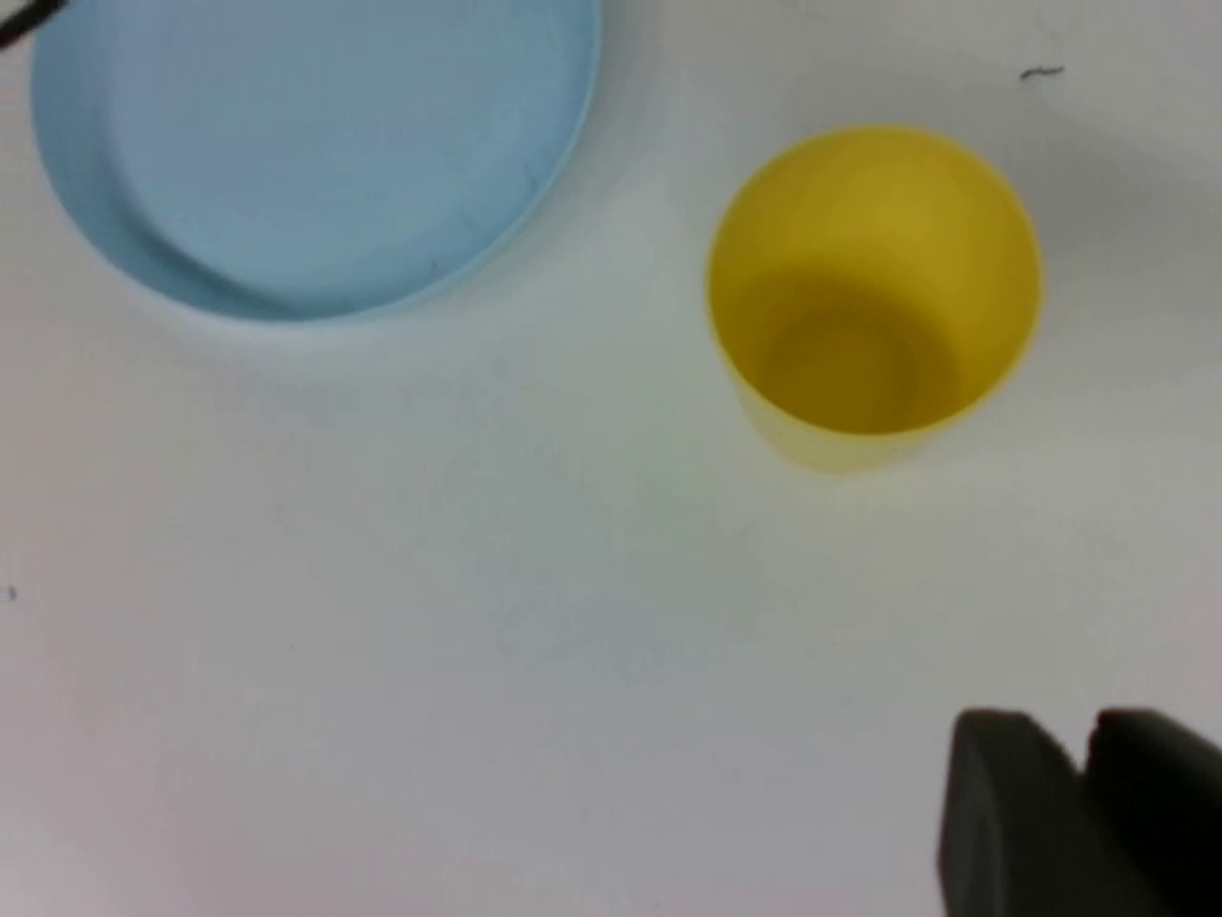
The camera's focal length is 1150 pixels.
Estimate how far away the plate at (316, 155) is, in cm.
38.6
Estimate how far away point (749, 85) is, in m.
0.39
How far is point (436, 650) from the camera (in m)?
0.36
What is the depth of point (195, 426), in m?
0.39
